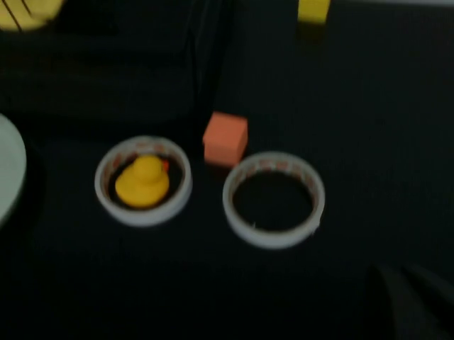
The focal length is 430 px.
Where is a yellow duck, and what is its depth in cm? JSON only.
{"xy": [142, 184], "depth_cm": 40.8}
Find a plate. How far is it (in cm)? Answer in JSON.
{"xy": [13, 155], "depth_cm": 45.4}
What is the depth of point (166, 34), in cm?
54.5
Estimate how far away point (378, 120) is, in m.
0.469
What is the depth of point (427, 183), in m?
0.428
